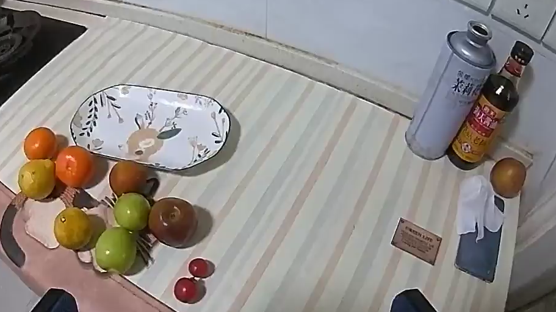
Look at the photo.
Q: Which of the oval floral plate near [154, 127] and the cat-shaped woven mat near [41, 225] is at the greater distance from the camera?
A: Probably the oval floral plate.
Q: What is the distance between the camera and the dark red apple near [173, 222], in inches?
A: The camera is 18.9 inches from the dark red apple near [173, 222].
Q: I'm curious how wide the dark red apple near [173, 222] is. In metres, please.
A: It measures about 0.065 metres.
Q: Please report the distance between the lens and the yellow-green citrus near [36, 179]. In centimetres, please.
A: About 52.4 centimetres from the camera.
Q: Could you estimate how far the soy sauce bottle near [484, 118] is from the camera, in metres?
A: 0.474 metres.
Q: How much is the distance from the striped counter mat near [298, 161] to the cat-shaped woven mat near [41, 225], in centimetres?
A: 41.9 centimetres
